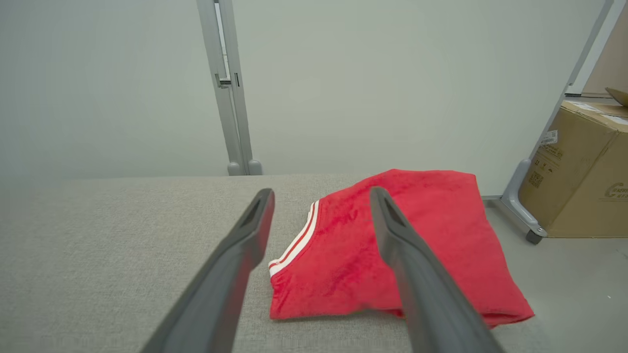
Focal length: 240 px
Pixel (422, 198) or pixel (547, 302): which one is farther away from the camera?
Pixel (547, 302)
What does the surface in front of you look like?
A flat, speckled grey surface
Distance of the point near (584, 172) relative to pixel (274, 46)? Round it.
93 cm
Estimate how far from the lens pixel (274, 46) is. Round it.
50 cm
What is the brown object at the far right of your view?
A cardboard box
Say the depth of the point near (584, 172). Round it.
68 cm
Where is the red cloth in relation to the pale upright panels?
The red cloth is lying on the grey surface in front of the pale upright panels.
